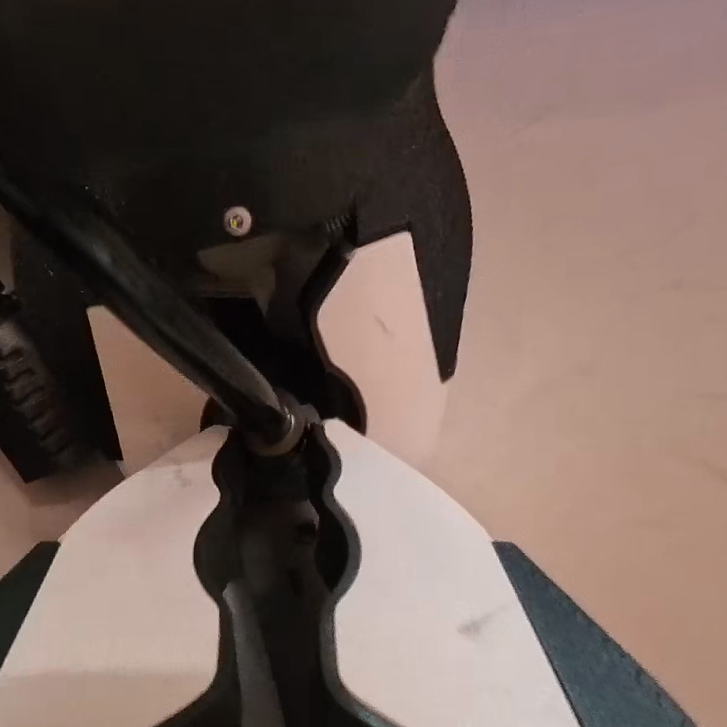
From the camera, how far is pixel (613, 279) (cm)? 23.8
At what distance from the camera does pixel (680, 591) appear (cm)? 19.8
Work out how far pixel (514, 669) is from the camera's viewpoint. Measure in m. 0.072
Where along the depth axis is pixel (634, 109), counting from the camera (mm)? 265
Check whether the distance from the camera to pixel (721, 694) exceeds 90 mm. yes
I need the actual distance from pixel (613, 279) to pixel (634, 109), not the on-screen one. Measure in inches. 2.7
